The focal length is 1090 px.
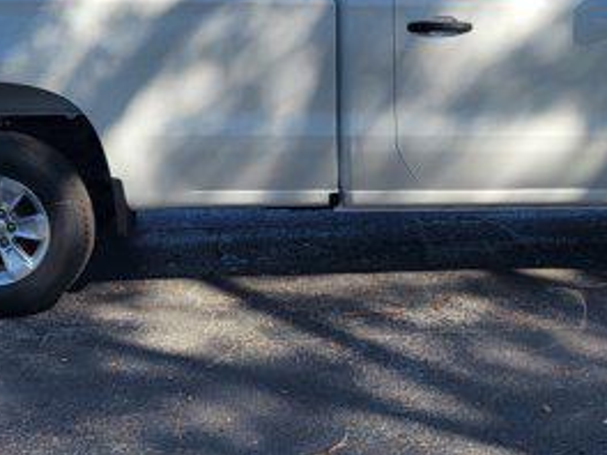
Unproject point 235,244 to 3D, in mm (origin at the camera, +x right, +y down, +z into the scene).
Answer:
(-390, 95, 6334)

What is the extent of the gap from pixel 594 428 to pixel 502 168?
5.02ft

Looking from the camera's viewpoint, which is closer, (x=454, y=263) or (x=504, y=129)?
(x=504, y=129)

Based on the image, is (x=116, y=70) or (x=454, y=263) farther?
(x=454, y=263)

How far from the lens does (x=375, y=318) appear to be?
4.95m

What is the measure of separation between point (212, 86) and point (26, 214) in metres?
1.05

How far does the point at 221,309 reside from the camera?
16.9 ft

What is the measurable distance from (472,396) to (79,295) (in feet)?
7.27

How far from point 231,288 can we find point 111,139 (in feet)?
3.45

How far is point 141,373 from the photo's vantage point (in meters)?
4.37

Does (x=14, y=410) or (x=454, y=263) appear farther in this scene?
(x=454, y=263)

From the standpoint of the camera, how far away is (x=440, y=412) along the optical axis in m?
3.93

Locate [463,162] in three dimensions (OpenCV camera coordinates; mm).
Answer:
(729, -300, 4930)

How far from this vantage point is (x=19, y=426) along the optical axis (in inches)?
154

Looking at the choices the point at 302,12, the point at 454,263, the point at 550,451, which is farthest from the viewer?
the point at 454,263

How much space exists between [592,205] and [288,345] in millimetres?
1594

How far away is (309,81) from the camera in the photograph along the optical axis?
15.9 ft

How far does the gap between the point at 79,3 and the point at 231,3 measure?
66 cm

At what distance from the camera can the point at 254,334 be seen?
188 inches

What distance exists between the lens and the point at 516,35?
191 inches

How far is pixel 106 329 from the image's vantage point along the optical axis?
193 inches

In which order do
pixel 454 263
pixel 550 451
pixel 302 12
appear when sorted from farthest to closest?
pixel 454 263 → pixel 302 12 → pixel 550 451

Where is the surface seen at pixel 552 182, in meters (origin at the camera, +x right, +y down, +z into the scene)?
(1.16, -0.21, 5.01)
